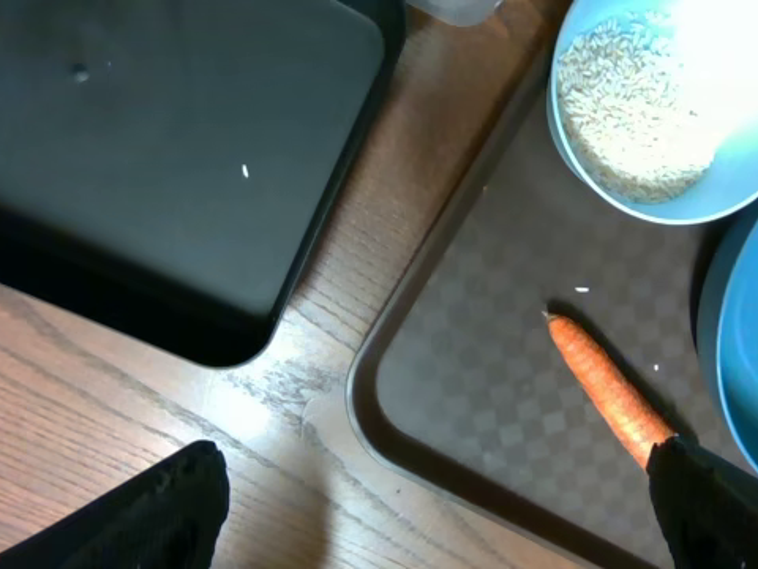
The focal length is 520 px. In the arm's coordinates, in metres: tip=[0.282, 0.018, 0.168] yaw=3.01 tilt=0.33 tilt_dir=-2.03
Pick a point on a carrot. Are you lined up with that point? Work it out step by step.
Carrot: at (640, 427)
Going straight down, the gripper lands at: (398, 302)
Offset right in the image ≈ 0.124 m
Offset up in the image ≈ -0.063 m
Image right, in the arm's axes = (cos(yaw), sin(yaw)) = (cos(3.01), sin(3.01)) = (-0.991, 0.131)
Image up, in the arm's axes = (-sin(yaw), cos(yaw)) = (-0.131, -0.991)
Move = offset right · image right + offset up · image up = 0.124 · (-0.991, 0.131) + (-0.063) · (-0.131, -0.991) = (-0.115, 0.079) m
Goal = tip + move = (0.282, 0.018) + (-0.115, 0.079) = (0.167, 0.097) m
Length of the move = √((-0.115)² + 0.079²) = 0.140 m
Lined up (within 0.02 m)? 0.140 ≥ 0.02, so no
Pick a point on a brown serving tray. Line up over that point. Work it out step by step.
Brown serving tray: at (474, 416)
Going straight down, the gripper lands at: (398, 302)
Offset right in the image ≈ 0.042 m
Offset up in the image ≈ -0.065 m
Image right, in the arm's axes = (cos(yaw), sin(yaw)) = (cos(3.01), sin(3.01)) = (-0.991, 0.131)
Image up, in the arm's axes = (-sin(yaw), cos(yaw)) = (-0.131, -0.991)
Move = offset right · image right + offset up · image up = 0.042 · (-0.991, 0.131) + (-0.065) · (-0.131, -0.991) = (-0.033, 0.070) m
Goal = tip + move = (0.282, 0.018) + (-0.033, 0.070) = (0.249, 0.088) m
Length of the move = √((-0.033)² + 0.070²) = 0.077 m
Already lined up (within 0.02 m)? 0.077 ≥ 0.02, so no
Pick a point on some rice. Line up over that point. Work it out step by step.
Rice: at (643, 141)
Going straight down, the gripper lands at: (398, 302)
Offset right in the image ≈ 0.117 m
Offset up in the image ≈ 0.080 m
Image right, in the arm's axes = (cos(yaw), sin(yaw)) = (cos(3.01), sin(3.01)) = (-0.991, 0.131)
Image up, in the arm's axes = (-sin(yaw), cos(yaw)) = (-0.131, -0.991)
Move = offset right · image right + offset up · image up = 0.117 · (-0.991, 0.131) + 0.080 · (-0.131, -0.991) = (-0.126, -0.064) m
Goal = tip + move = (0.282, 0.018) + (-0.126, -0.064) = (0.156, -0.046) m
Length of the move = √((-0.126)² + (-0.064)²) = 0.141 m
Already lined up (within 0.02 m)? 0.141 ≥ 0.02, so no
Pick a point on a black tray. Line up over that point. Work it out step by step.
Black tray: at (89, 94)
Going straight down, the gripper lands at: (398, 302)
Offset right in the image ≈ -0.147 m
Offset up in the image ≈ 0.100 m
Image right, in the arm's axes = (cos(yaw), sin(yaw)) = (cos(3.01), sin(3.01)) = (-0.991, 0.131)
Image up, in the arm's axes = (-sin(yaw), cos(yaw)) = (-0.131, -0.991)
Move = offset right · image right + offset up · image up = -0.147 · (-0.991, 0.131) + 0.100 · (-0.131, -0.991) = (0.133, -0.118) m
Goal = tip + move = (0.282, 0.018) + (0.133, -0.118) = (0.415, -0.100) m
Length of the move = √(0.133² + (-0.118)²) = 0.178 m
Already lined up (within 0.02 m)? 0.178 ≥ 0.02, so no
